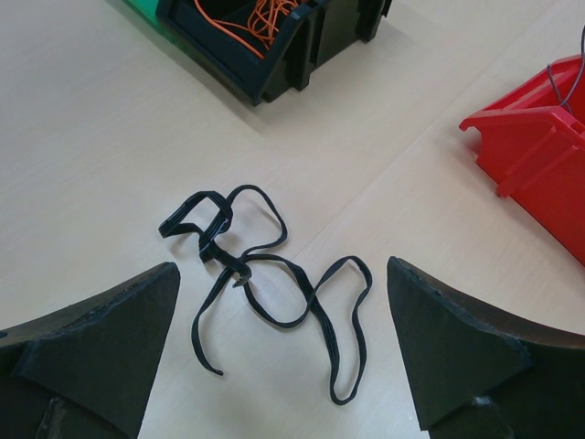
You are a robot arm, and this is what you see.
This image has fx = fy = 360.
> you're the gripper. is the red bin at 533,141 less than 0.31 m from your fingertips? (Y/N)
Y
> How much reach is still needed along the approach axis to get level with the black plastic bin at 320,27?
About 18.4 cm
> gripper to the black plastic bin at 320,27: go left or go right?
Right
